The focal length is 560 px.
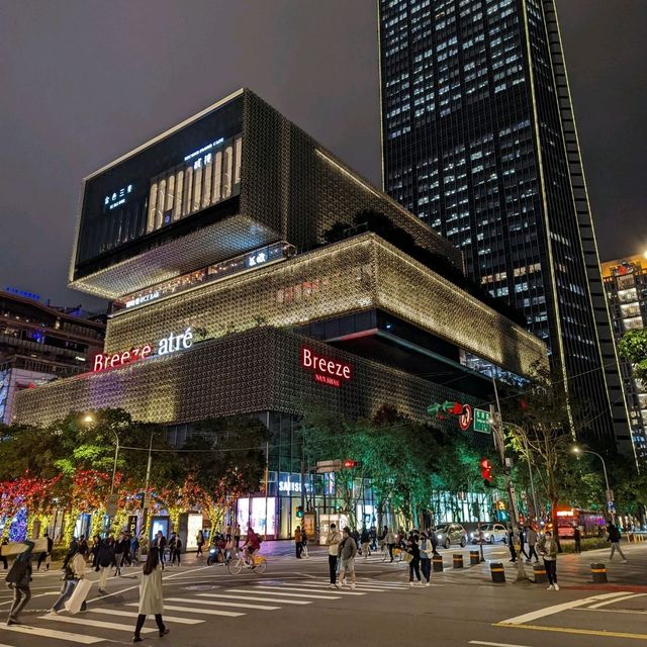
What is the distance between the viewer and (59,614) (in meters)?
13.7

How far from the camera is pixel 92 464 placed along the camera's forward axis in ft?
135

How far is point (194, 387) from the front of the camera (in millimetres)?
60438

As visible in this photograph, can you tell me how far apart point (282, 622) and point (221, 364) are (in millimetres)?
47500

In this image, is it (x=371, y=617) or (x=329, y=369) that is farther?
(x=329, y=369)

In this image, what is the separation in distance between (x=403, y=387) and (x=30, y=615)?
58.2 m

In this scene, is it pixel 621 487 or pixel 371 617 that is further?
pixel 621 487

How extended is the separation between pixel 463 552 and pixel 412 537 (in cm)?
1798

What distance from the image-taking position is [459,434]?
224 feet

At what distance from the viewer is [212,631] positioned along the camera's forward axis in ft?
36.5

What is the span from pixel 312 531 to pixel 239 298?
3252cm

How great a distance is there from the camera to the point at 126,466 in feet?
135

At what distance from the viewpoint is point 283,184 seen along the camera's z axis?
2879 inches

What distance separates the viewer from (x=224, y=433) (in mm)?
47031

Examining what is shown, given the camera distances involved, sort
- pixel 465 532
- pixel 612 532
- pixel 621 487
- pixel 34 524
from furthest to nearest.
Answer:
pixel 621 487 > pixel 34 524 > pixel 465 532 > pixel 612 532

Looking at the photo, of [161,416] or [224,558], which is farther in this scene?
[161,416]

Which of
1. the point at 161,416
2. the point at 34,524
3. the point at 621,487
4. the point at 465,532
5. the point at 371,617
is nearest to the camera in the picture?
the point at 371,617

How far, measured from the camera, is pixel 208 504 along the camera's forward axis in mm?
41125

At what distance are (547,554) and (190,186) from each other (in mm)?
67562

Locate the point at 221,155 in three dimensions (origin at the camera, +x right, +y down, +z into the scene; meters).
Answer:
(-13.01, -21.55, 71.81)

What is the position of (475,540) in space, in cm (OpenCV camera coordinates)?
(1309, 1866, 4825)

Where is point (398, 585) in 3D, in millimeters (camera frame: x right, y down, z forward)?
(2621, 9129, 19516)

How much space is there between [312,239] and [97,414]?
126 ft
